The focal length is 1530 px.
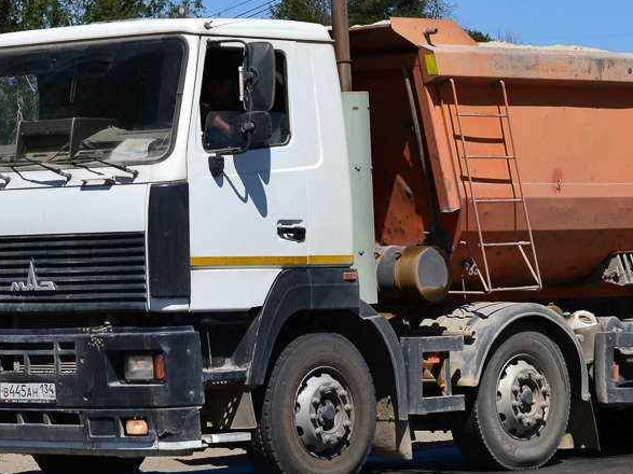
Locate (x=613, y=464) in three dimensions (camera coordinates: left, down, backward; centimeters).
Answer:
(-227, 175, -1164)

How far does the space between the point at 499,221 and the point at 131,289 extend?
10.3 ft

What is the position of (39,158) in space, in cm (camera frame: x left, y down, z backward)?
(175, -50, -977)

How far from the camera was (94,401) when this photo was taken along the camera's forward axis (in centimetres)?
940

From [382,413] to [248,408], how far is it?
4.20 ft

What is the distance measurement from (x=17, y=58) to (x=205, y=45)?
142cm

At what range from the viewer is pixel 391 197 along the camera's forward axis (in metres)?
11.1

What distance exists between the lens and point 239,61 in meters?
9.79

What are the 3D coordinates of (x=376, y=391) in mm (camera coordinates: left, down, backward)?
(-417, 1067, -10568)

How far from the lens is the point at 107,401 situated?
9360 mm

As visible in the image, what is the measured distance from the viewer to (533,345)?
11263 millimetres

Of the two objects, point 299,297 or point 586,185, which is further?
point 586,185

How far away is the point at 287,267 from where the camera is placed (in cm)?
985

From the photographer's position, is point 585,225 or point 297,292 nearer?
point 297,292

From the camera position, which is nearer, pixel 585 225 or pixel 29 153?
pixel 29 153

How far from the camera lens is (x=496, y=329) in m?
10.8

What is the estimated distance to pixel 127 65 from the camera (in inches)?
384

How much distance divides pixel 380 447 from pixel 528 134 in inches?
103

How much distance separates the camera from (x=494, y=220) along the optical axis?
1109 cm

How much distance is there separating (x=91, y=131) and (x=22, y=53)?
37.6 inches

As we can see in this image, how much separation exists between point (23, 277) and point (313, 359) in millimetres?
1906
